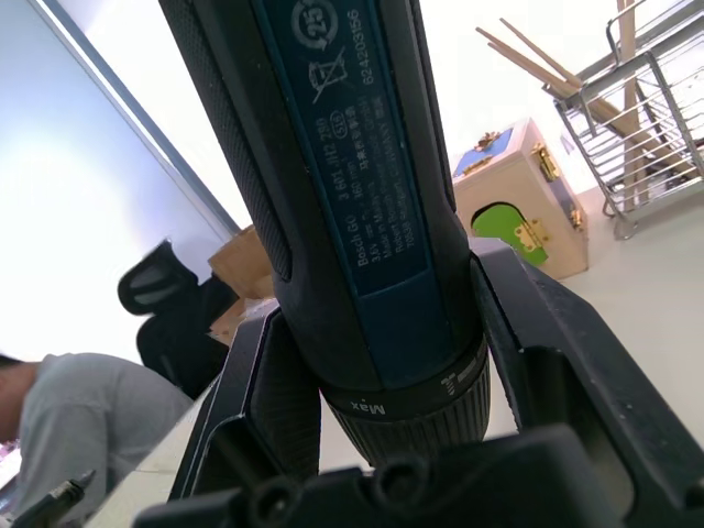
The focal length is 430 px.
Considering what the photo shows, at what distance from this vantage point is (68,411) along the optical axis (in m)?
0.853

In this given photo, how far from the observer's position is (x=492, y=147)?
1.322ft

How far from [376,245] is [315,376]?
1.23 inches

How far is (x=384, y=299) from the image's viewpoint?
0.222 ft

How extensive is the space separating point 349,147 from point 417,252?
0.019 m

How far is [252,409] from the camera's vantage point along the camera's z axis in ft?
0.200

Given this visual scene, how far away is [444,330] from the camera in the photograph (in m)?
0.073

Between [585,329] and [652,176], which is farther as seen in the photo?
[652,176]

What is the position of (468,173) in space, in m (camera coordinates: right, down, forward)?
(0.104, -0.079, 0.385)

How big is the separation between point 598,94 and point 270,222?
371 millimetres

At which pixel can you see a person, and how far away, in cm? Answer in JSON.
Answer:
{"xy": [66, 430], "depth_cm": 84.3}

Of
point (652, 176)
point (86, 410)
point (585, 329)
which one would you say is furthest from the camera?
point (86, 410)

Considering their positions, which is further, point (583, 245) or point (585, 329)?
point (583, 245)

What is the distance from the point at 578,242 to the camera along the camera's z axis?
15.35 inches

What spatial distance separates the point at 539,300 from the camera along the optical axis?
63 millimetres

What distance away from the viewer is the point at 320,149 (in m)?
0.058

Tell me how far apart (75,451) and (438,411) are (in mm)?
1005

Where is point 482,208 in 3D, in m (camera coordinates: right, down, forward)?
(0.117, -0.047, 0.386)
